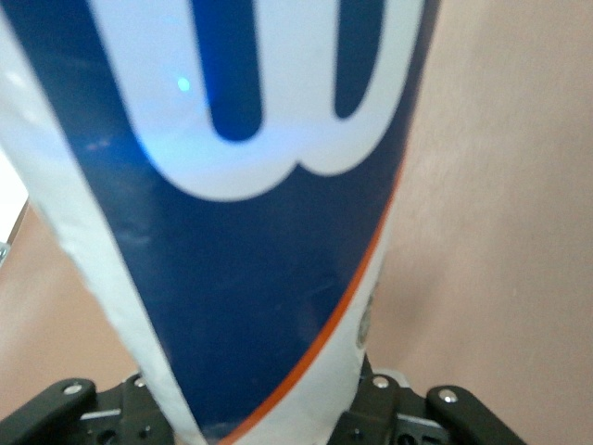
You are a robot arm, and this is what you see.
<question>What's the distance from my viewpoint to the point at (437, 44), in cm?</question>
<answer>Looks like 28.9 cm.</answer>
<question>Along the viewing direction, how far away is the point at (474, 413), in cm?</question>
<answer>Approximately 9.9 cm.</answer>
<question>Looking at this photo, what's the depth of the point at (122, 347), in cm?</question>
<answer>Its depth is about 31.2 cm.</answer>
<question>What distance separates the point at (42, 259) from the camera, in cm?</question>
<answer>37.1 cm.</answer>
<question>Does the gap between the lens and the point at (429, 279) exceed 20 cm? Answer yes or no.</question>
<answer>Yes</answer>
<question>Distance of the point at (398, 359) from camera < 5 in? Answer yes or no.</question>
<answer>No</answer>
